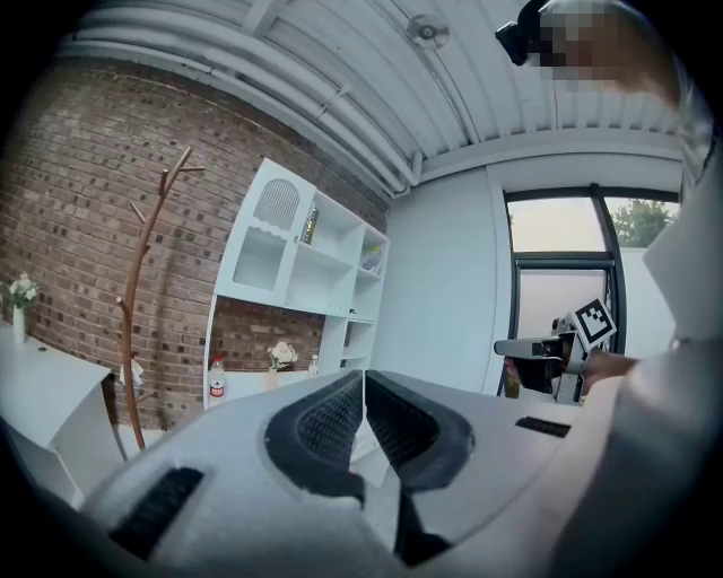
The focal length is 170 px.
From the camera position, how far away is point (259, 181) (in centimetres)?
61.7

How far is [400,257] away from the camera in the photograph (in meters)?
1.587

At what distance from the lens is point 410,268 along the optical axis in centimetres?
148.8

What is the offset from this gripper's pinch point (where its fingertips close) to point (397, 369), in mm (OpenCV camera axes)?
(282, 624, 1201)

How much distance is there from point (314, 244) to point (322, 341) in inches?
26.41

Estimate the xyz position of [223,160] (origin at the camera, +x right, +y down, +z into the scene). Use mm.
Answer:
(-825, -757, 699)

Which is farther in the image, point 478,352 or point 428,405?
point 478,352

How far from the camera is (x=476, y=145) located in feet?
3.687

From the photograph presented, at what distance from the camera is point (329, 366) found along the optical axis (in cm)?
103.2

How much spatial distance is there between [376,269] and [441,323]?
627 millimetres

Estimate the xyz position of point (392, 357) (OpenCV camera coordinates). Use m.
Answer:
(0.258, 0.589, 1.368)

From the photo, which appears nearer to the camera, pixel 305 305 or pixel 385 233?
pixel 305 305

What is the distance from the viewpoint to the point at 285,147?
96.7 cm

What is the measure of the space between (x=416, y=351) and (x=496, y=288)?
744 mm

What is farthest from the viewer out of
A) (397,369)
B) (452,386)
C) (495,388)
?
(397,369)

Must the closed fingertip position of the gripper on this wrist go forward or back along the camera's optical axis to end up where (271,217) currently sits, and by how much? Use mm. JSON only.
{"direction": "forward", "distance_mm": 569}

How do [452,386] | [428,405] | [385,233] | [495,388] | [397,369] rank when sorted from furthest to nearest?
1. [385,233]
2. [397,369]
3. [452,386]
4. [495,388]
5. [428,405]

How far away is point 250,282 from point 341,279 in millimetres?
584

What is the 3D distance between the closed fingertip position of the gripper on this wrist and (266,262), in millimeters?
728

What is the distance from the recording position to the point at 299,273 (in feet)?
3.417

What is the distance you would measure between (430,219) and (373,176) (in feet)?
2.192

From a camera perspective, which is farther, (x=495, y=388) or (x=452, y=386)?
(x=452, y=386)

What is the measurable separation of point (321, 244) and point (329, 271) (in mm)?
199

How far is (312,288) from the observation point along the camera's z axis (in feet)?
3.627

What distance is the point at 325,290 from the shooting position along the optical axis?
1.182 meters

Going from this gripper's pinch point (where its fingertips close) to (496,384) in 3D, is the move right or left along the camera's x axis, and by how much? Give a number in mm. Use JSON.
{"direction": "right", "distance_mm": 832}

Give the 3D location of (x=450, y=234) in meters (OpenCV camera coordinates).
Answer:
(0.740, -0.452, 1.304)
